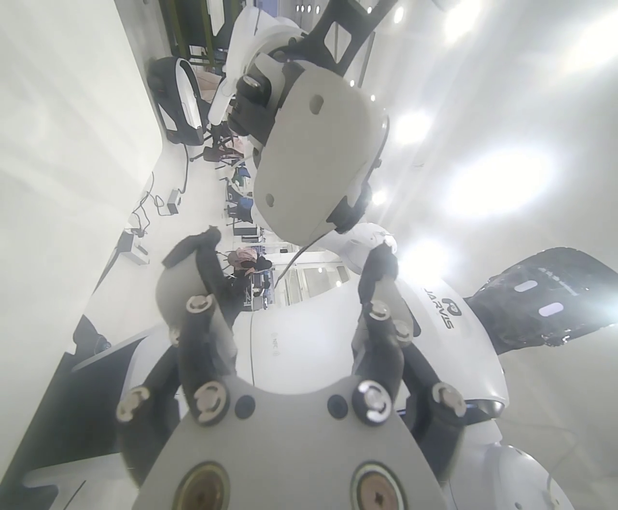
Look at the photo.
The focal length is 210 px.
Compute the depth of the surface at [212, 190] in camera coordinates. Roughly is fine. Maybe 171 in.
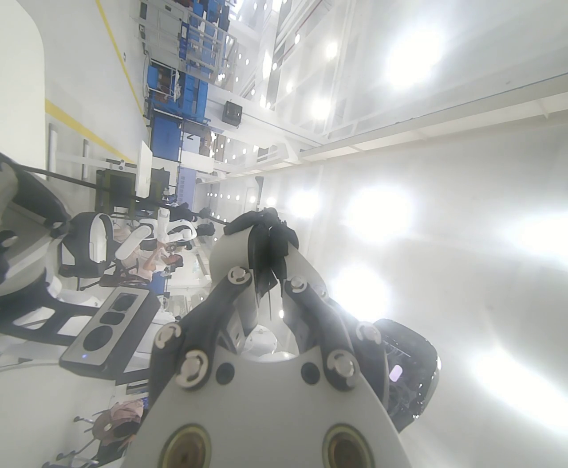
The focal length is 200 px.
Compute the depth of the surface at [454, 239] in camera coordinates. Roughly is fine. Maybe 158 in.
